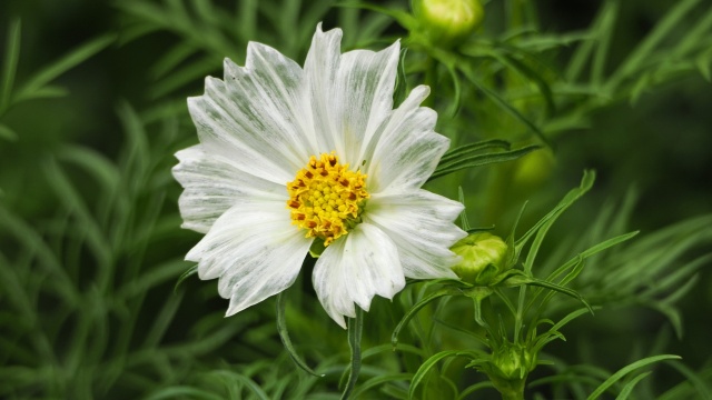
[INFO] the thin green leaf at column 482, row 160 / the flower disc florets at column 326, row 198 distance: 4 cm.
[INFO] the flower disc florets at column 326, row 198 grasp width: 2 cm.
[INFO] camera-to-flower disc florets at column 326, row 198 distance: 38 cm.
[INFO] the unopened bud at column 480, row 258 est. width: 1 cm.
